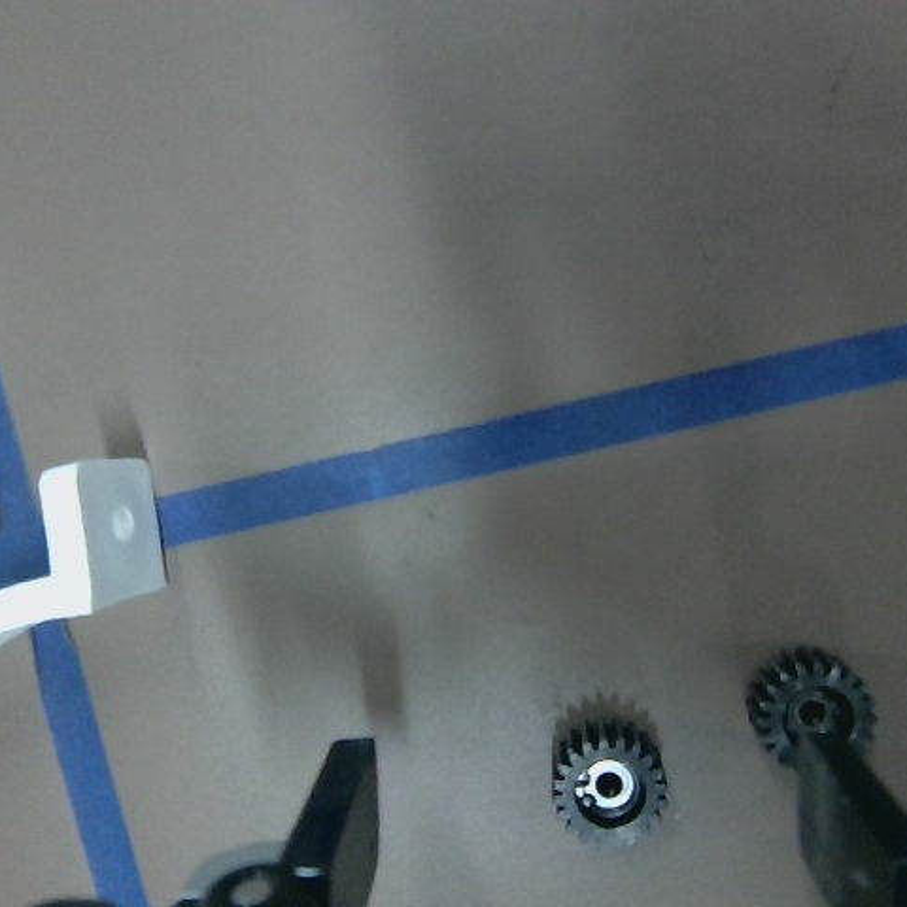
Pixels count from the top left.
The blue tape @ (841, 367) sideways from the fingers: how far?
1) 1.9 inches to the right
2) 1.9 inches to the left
1
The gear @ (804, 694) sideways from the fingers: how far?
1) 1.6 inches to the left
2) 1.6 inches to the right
2
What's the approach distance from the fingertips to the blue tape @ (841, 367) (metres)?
0.013 metres.
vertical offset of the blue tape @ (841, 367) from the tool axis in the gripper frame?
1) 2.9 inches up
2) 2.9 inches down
1
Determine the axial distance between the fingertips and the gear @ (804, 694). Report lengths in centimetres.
0.6 centimetres.
